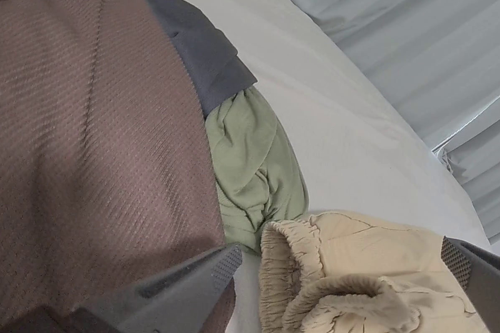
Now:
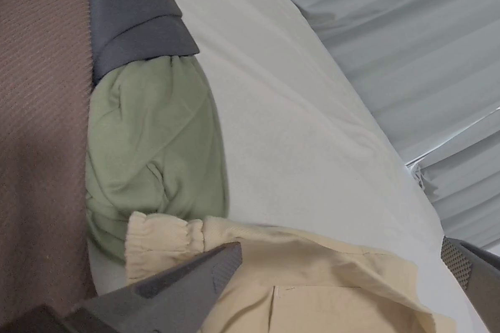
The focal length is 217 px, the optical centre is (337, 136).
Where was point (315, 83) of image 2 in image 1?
[341, 87]
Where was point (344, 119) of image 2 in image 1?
[370, 115]
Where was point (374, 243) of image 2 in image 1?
[412, 221]
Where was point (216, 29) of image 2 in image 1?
[257, 56]
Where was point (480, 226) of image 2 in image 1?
out of view
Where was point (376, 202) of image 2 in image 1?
[409, 187]
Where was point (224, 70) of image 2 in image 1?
[273, 91]
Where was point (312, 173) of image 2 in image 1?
[354, 167]
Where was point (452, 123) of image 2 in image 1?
[471, 105]
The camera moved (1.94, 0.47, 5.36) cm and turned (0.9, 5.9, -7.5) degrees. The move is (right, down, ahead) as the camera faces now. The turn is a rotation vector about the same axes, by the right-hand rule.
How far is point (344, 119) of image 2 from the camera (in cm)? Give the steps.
In image 1: (370, 115)
Lens distortion: small
Without the rotation = (370, 115) rotated by (-0.9, -5.9, 7.5) degrees = (350, 122)
Parallax in x = 350 − 344 = 6 px, too small to triangulate
Depth by eye ≈ 56.1 cm
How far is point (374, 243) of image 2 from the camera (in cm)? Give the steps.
In image 1: (412, 221)
Lens distortion: too large to triangulate
Depth by eye ≈ 32.8 cm
